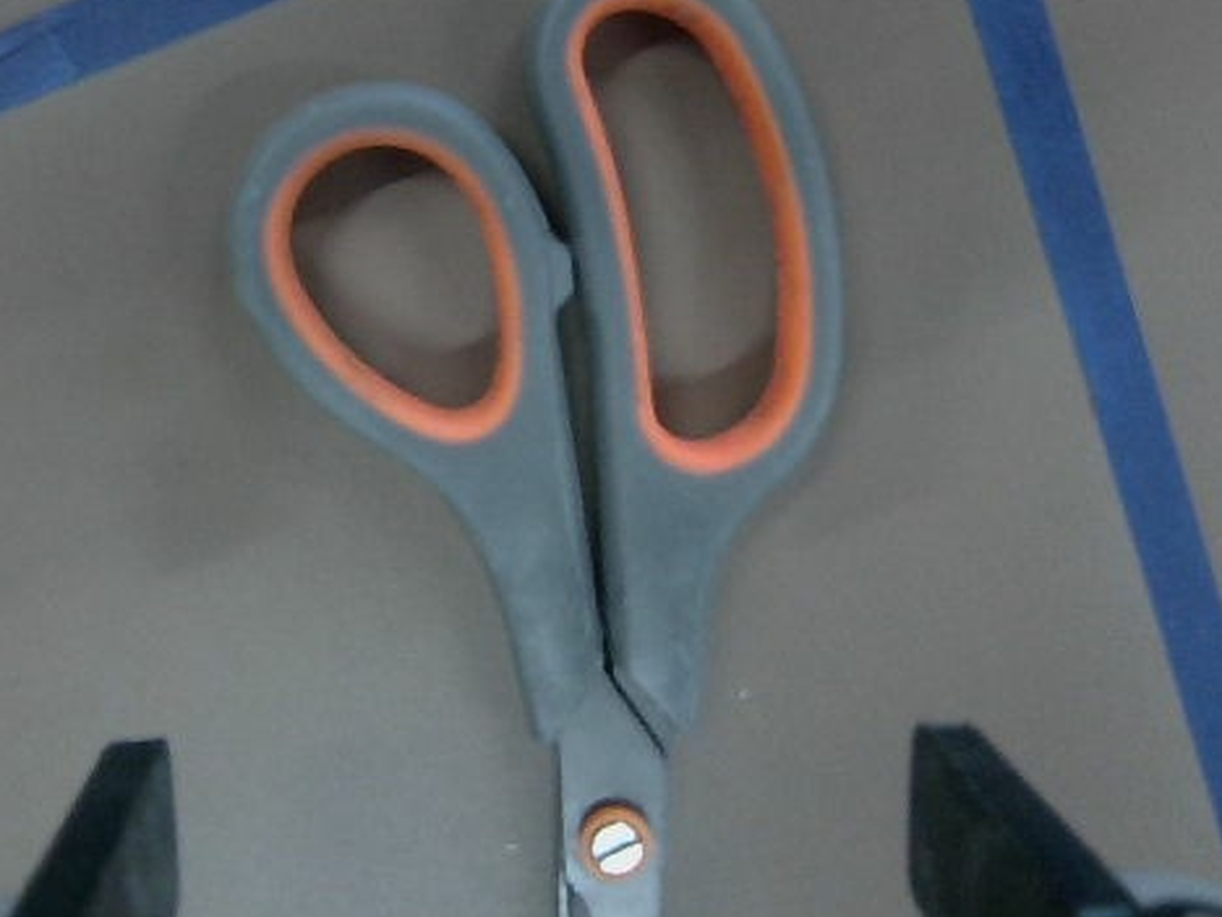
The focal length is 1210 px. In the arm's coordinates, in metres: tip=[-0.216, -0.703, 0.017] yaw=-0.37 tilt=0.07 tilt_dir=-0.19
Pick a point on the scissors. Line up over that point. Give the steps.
Scissors: pixel (609, 615)
Where the gripper would land: (527, 732)
Offset right in the picture: about 0.012 m
Offset up in the picture: about 0.017 m
Picture right, in the arm's axes = (cos(yaw), sin(yaw)) = (cos(-0.37), sin(-0.37)) = (0.932, -0.362)
Picture up, in the arm's axes = (-sin(yaw), cos(yaw)) = (0.362, 0.932)
Move = offset right * picture right + offset up * picture up = 0.012 * (0.932, -0.362) + 0.017 * (0.362, 0.932) = (0.017, 0.011) m
Goal = tip + move = (-0.216, -0.703) + (0.017, 0.011) = (-0.199, -0.692) m
Distance to move = sqrt(0.017^2 + 0.011^2) = 0.02025 m
Lined up before the move (within 0.02 m)? 0.02025 >= 0.02, so no
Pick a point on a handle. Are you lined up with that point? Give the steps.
Handle: pixel (680, 497)
Where the gripper would land: (527, 732)
Offset right in the picture: about 0.021 m
Offset up in the picture: about 0.034 m
Picture right, in the arm's axes = (cos(yaw), sin(yaw)) = (cos(-0.37), sin(-0.37)) = (0.932, -0.362)
Picture up, in the arm's axes = (-sin(yaw), cos(yaw)) = (0.362, 0.932)
Move = offset right * picture right + offset up * picture up = 0.021 * (0.932, -0.362) + 0.034 * (0.362, 0.932) = (0.032, 0.024) m
Goal = tip + move = (-0.216, -0.703) + (0.032, 0.024) = (-0.184, -0.679) m
Distance to move = sqrt(0.032^2 + 0.024^2) = 0.040 m
Lined up (within 0.02 m)? 0.040 >= 0.02, so no
